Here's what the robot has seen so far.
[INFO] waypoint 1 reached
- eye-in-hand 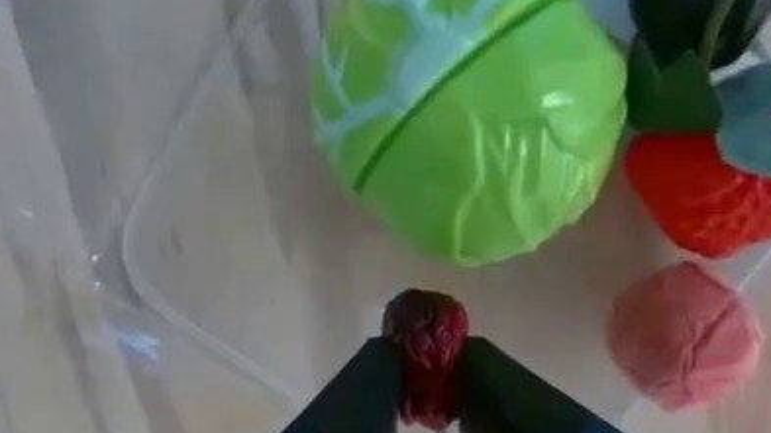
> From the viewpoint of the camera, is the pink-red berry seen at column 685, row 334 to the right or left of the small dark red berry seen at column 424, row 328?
right
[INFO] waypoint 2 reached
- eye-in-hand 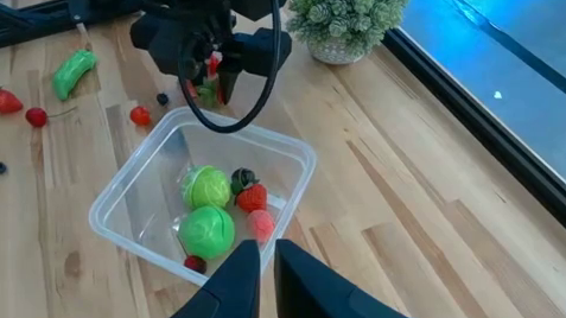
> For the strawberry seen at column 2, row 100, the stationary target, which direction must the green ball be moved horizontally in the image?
left
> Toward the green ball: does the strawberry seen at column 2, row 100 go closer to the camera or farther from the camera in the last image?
closer
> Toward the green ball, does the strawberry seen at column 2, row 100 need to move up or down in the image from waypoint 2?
down
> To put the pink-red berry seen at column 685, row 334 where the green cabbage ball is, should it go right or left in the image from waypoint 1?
left
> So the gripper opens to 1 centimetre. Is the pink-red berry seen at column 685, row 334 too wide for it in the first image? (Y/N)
Y
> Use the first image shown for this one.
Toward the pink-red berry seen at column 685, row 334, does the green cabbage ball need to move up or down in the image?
down
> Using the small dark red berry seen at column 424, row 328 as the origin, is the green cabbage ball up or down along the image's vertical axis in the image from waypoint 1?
up
